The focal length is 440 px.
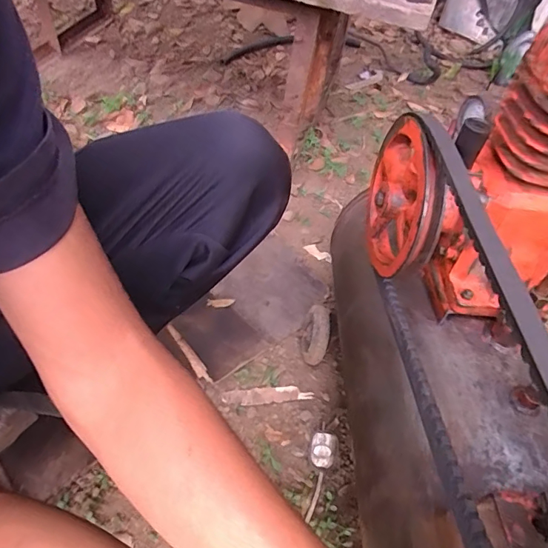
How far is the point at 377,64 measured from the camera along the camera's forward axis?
138.0 centimetres

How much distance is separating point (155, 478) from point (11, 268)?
146 millimetres

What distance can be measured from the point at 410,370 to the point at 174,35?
1.290 m

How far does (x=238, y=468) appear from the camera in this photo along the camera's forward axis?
0.266m

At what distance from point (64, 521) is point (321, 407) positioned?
0.423 meters

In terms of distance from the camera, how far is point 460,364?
1.348ft

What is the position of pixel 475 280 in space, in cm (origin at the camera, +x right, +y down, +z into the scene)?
(19.6, 0.6, 42.4)

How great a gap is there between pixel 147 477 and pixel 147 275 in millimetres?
186

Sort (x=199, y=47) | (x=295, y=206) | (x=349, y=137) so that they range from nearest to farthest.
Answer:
(x=295, y=206) → (x=349, y=137) → (x=199, y=47)

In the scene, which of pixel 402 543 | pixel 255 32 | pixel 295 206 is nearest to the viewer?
pixel 402 543

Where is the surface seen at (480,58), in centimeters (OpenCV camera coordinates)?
(67.7, -70.6, 142.6)

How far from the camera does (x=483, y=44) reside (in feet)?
4.789

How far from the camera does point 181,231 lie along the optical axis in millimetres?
379

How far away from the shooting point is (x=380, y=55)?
138.7 cm

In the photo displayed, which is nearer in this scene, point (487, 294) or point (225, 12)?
point (487, 294)

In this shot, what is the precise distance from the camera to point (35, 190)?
225 millimetres

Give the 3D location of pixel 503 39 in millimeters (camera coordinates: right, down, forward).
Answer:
(758, -773, 1437)

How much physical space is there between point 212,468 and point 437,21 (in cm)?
172.4

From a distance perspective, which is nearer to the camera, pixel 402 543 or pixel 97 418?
pixel 97 418

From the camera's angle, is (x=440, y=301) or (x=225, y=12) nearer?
(x=440, y=301)

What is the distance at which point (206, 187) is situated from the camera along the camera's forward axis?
371mm

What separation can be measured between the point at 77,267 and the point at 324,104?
105.1 centimetres

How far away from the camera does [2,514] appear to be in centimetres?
29.7
